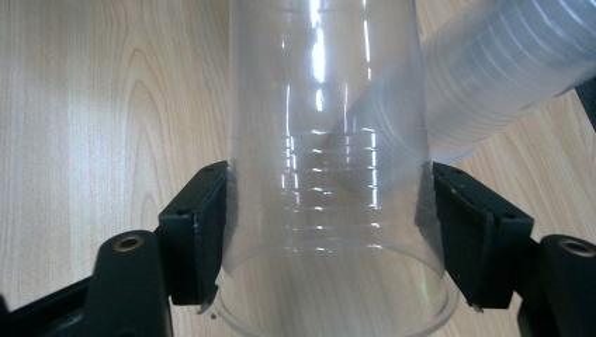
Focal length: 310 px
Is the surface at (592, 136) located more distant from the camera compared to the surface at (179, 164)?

yes

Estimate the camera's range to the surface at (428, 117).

15.0cm

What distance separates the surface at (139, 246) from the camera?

6.6cm

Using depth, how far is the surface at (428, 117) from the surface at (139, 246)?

13.6cm

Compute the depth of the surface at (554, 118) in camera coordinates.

34.2cm

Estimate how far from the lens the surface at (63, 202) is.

19.4cm

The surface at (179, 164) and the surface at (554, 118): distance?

39.8cm

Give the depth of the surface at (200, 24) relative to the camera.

25.7cm

